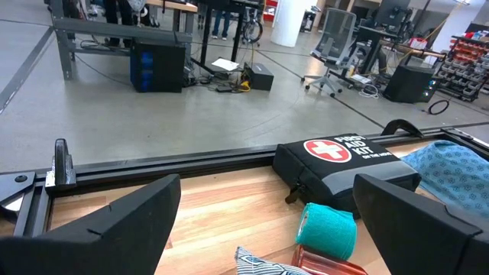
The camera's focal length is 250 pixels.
direction to move the grey patterned cloth near (243,257) to reach the teal bandage roll near (326,233), left or right: right
To line up with the red bottle near (318,263), the gripper should sidestep right.
